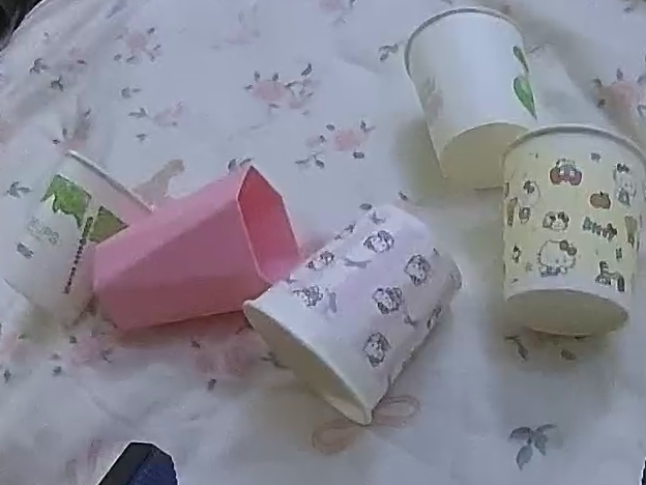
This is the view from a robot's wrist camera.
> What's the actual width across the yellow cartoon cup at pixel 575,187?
0.057 metres
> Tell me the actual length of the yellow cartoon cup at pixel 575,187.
0.086 metres
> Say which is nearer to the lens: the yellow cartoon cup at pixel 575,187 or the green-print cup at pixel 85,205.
The yellow cartoon cup
